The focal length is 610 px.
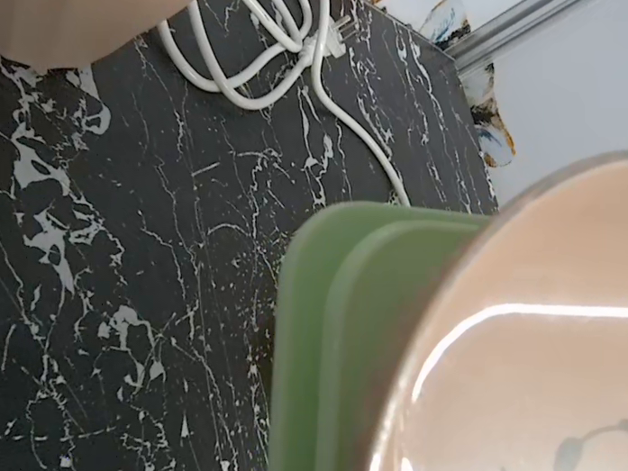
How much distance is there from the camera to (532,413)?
0.13m

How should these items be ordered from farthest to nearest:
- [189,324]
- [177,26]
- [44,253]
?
[177,26]
[189,324]
[44,253]

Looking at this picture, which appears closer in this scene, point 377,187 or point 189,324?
point 189,324

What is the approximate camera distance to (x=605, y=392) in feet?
0.46

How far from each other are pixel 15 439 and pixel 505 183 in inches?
27.69

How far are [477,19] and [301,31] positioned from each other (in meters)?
0.38

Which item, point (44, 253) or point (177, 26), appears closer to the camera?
point (44, 253)

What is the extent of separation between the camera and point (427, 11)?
0.77 meters

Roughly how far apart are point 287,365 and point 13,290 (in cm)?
20.7

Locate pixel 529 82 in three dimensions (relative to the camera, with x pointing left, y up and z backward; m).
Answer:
(-0.294, 0.194, -0.813)

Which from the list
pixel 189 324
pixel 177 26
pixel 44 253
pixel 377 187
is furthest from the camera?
pixel 377 187

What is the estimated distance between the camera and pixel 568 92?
0.78 meters

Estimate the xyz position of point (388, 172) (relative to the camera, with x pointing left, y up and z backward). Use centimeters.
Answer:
(-7.2, 5.5, -57.4)

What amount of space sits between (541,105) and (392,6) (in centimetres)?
23.8

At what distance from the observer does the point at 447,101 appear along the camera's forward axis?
76.0cm

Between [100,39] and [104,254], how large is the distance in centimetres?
9.9

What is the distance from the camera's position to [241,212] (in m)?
0.41

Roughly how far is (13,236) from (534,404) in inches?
9.67

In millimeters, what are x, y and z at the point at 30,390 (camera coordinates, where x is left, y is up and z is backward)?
(123, -64, -271)

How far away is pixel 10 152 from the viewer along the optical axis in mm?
301

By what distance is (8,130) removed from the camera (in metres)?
0.30

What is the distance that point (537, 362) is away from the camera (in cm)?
13.3
